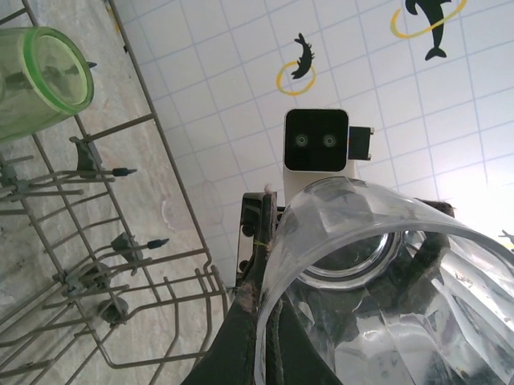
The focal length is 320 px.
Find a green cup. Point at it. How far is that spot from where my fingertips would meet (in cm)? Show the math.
Where the fingertips would meet: pixel (260, 302), depth ≈ 9.6 cm
Green cup: pixel (40, 79), depth ≈ 21.4 cm
Forward = object depth - fingertip depth = 21.4 - 9.6 = 11.8 cm
Right of the fingertips ≈ -15.0 cm
Down from the fingertips ≈ -11.2 cm
Total distance = √(forward² + right² + down²) = √(11.8² + (-15.0)² + (-11.2)²) = 22.1 cm
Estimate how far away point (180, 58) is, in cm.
66.3
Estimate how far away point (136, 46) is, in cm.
66.7
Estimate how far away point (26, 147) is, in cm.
34.2
